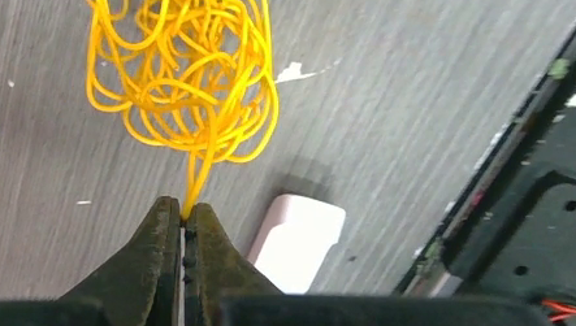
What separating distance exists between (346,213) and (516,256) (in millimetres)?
85

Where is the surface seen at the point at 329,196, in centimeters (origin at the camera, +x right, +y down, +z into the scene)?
(1.9, 1.6, 28.3)

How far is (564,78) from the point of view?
0.266 metres

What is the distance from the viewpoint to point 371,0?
0.781 feet

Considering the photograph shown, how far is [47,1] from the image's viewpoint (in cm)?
22.4

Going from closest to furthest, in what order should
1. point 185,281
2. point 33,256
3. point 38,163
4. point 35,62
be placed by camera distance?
point 185,281 → point 35,62 → point 38,163 → point 33,256

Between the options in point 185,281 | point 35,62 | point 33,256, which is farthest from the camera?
point 33,256

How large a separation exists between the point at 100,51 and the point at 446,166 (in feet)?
0.552

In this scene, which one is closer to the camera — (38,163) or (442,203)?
(38,163)

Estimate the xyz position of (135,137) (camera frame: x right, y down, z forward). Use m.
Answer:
(-0.072, -0.012, 0.258)

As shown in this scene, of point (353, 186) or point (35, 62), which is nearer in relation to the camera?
point (35, 62)

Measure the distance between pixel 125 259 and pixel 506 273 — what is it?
24.8 cm

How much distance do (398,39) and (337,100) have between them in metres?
0.036

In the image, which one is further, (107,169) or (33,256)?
(33,256)

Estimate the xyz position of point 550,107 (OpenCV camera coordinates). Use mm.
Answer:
(114, -25, 271)

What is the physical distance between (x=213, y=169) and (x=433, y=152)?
0.102 meters

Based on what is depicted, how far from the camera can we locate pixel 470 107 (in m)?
0.266

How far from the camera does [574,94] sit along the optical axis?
0.266 m

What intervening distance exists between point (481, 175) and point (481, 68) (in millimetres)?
55

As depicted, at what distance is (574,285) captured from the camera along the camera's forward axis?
0.308 m

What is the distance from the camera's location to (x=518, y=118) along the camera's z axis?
27.1 centimetres

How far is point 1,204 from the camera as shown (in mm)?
270

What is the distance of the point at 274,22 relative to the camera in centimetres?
23.9
